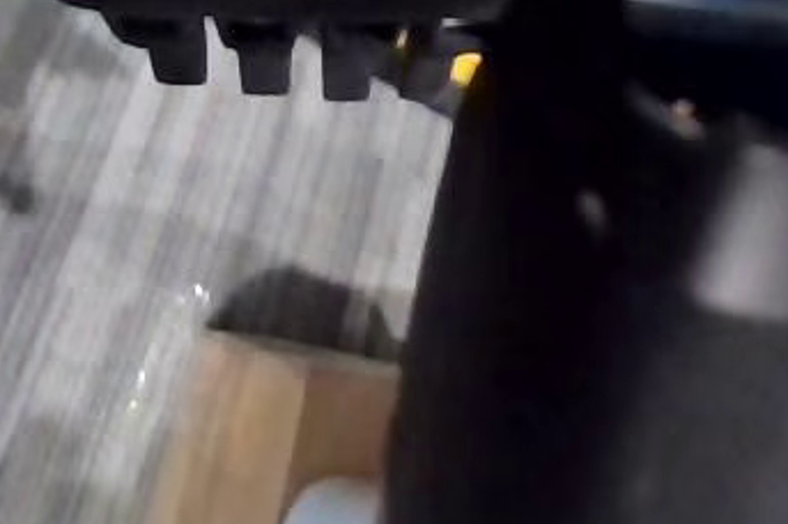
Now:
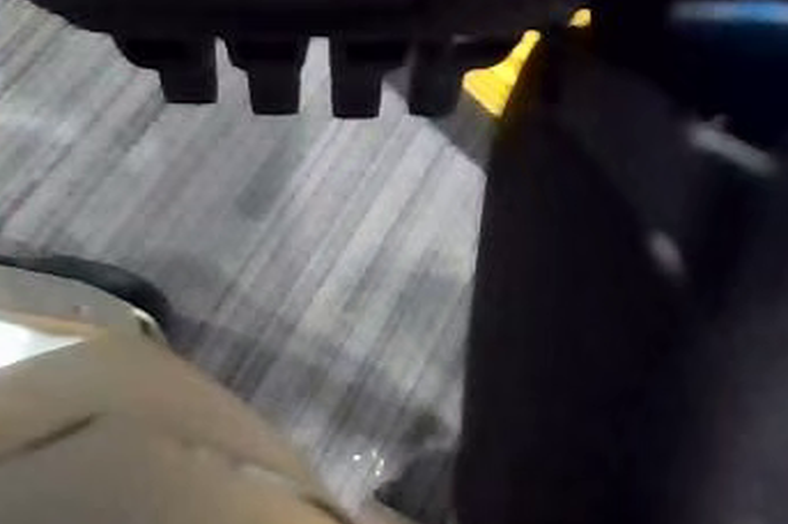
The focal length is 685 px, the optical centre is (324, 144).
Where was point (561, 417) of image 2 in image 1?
on the gripper
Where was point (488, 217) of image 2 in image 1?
on the gripper
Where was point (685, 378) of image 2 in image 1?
on the gripper
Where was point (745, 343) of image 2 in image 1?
on the gripper
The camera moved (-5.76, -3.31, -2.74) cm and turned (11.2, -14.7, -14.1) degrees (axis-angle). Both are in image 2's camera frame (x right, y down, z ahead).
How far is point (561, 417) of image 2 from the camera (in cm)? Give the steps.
In image 1: it moves with the camera, so can't triangulate
Depth ≈ 5.3 cm
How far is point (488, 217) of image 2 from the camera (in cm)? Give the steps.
In image 1: it moves with the camera, so can't triangulate
Depth ≈ 6.3 cm
